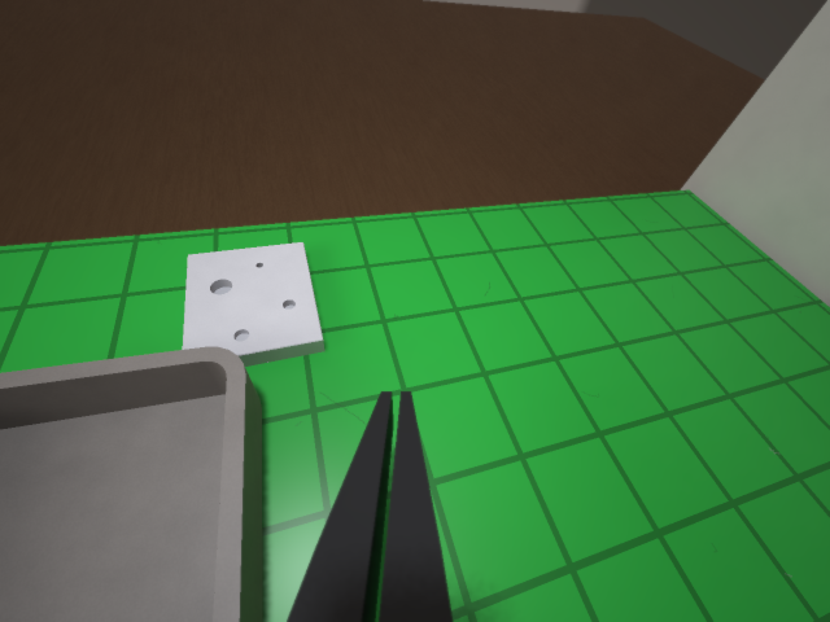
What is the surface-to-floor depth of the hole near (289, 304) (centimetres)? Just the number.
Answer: 0.5
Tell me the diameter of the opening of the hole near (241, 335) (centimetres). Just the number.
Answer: 0.8
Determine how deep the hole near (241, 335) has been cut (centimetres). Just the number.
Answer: 0.4
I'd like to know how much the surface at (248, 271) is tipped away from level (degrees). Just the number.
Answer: 0
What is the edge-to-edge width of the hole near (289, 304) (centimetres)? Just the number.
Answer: 0.8
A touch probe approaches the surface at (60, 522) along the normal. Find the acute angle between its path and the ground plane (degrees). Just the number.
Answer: 90
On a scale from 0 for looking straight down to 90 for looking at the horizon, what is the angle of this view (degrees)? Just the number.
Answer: 39
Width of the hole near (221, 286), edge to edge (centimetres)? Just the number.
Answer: 1.3
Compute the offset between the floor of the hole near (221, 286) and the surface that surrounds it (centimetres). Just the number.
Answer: 0.7
